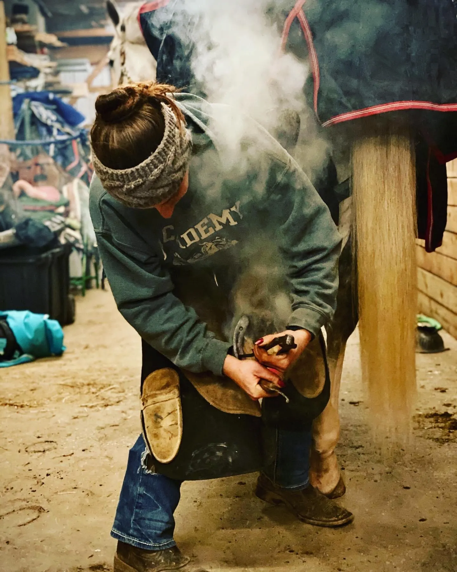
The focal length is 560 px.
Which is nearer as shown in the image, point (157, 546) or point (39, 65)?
point (157, 546)

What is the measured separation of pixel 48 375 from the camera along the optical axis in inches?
108

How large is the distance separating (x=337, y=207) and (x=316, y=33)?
0.44 meters

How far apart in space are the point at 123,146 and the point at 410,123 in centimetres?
70

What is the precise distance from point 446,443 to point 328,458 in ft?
1.60

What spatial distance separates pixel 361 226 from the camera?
4.53 ft

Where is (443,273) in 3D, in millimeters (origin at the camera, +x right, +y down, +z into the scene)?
(1137, -68, 2945)

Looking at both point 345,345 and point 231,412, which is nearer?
point 231,412

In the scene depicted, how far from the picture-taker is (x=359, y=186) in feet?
4.48

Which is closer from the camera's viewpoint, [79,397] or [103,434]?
[103,434]

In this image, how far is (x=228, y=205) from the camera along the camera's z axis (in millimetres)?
1244

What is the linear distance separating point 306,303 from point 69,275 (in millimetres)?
3058

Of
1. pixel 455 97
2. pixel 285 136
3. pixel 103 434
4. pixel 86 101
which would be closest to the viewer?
pixel 455 97

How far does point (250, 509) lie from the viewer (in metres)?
1.53

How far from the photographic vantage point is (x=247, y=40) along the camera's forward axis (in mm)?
1432

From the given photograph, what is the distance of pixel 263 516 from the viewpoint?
1495 millimetres

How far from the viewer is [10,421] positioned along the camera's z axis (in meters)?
2.20

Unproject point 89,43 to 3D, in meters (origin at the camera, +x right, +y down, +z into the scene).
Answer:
(-1.60, -2.80, 6.44)

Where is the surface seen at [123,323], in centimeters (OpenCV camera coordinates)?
(-70, 25, 371)

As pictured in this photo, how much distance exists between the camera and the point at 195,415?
1251mm

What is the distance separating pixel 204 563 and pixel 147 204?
844 millimetres

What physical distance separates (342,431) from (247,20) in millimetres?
1354

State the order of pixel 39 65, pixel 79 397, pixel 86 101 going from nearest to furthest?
1. pixel 79 397
2. pixel 39 65
3. pixel 86 101
